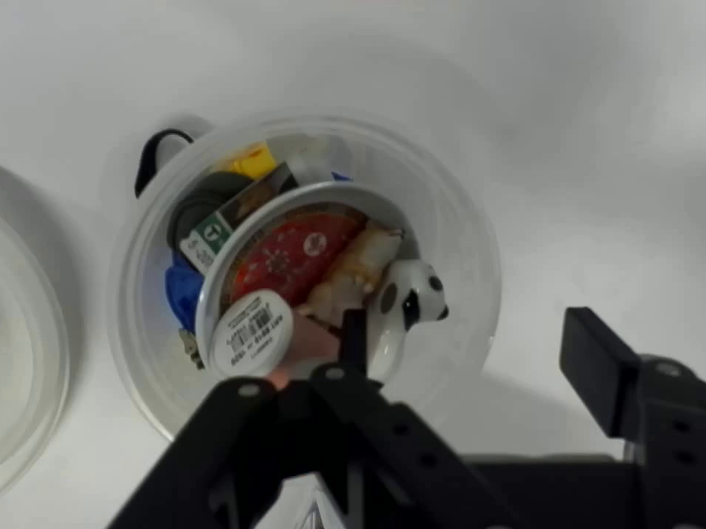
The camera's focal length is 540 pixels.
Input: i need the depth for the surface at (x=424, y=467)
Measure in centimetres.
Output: It's about 8.5 centimetres away.
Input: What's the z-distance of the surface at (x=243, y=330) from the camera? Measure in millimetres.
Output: The depth is 165 millimetres.
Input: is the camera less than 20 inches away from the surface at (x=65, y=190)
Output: yes
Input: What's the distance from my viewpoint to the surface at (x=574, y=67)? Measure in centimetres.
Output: About 24.5 centimetres.
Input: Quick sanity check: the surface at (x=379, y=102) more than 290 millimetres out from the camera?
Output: no
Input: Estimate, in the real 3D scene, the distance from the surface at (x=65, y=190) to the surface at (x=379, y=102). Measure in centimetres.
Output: I get 12.6 centimetres.
